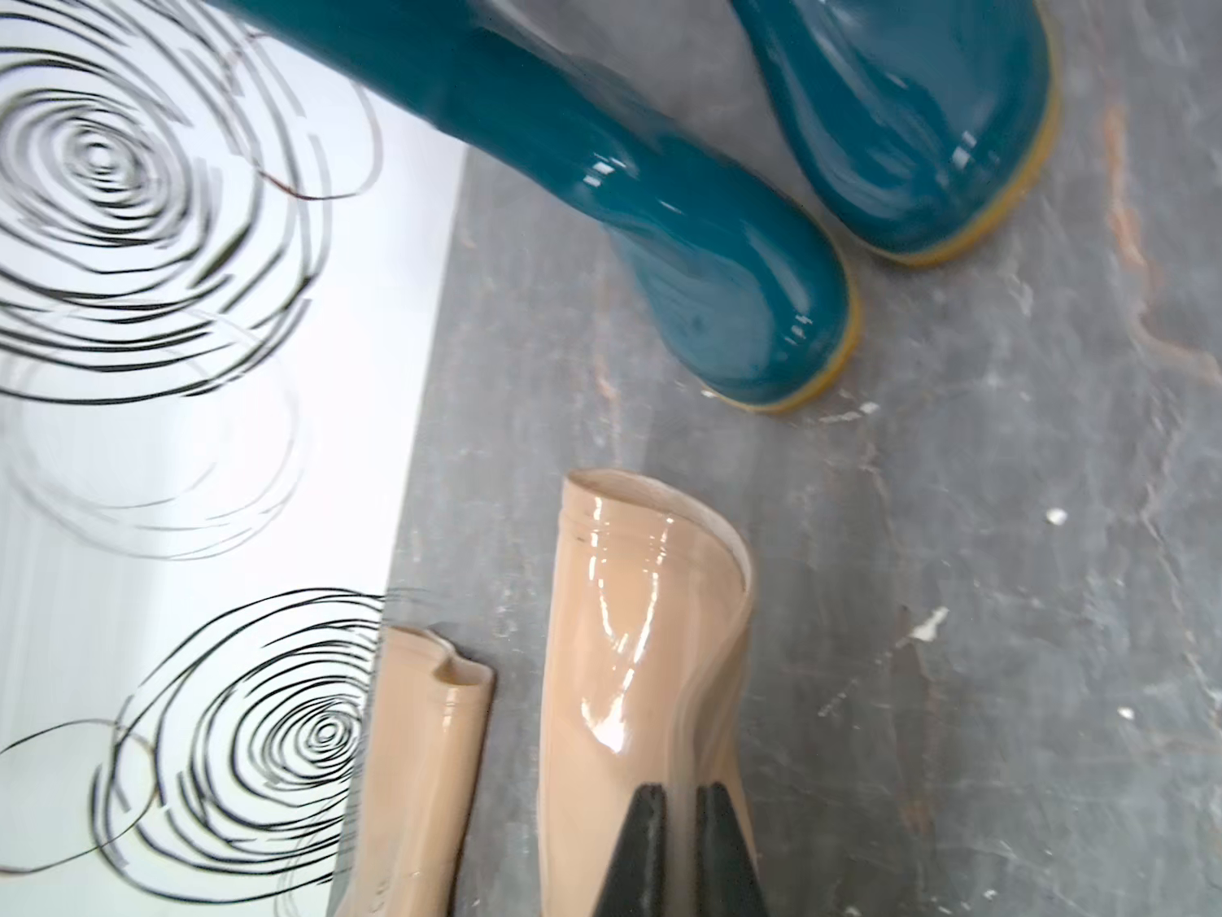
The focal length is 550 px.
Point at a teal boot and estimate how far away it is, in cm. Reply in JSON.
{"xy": [912, 89], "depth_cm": 17.9}
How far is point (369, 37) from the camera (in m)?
0.171
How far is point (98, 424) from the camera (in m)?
0.432
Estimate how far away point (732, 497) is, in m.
0.274
